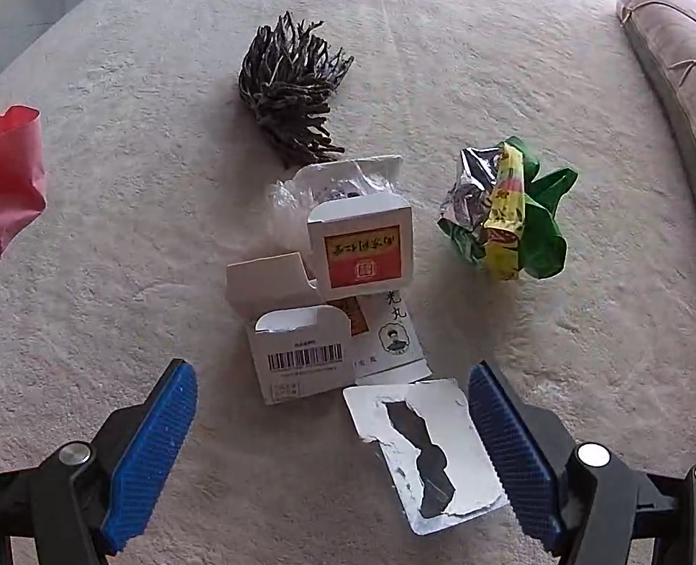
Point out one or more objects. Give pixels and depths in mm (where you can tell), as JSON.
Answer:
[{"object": "clear plastic wrapper", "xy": [310, 186]}, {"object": "red label", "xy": [368, 250], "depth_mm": 201}, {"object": "barcode", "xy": [302, 357], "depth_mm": 214}, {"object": "torn white foil blister sheet", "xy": [424, 451]}]

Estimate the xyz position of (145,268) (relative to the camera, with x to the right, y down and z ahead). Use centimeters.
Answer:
(-13.0, -0.8, 26.4)

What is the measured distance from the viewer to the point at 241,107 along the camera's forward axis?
0.34 meters

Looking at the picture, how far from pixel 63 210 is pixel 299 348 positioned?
0.716 ft

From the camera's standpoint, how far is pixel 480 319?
0.26m

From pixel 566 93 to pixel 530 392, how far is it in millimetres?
315

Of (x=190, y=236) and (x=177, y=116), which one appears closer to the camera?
(x=190, y=236)

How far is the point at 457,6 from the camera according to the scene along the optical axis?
0.46 metres

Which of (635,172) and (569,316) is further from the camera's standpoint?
(635,172)

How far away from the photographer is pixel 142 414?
0.286 ft

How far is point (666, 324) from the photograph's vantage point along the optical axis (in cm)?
26.7

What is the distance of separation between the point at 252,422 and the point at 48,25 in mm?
604

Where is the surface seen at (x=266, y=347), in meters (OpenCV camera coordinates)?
(-0.039, 0.031, 0.209)

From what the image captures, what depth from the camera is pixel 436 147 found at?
0.33 metres

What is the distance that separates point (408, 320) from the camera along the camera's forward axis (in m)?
0.26

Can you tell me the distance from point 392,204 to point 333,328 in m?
0.07

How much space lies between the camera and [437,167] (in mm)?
319

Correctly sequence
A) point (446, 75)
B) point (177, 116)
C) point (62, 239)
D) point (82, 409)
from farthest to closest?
point (446, 75), point (177, 116), point (62, 239), point (82, 409)
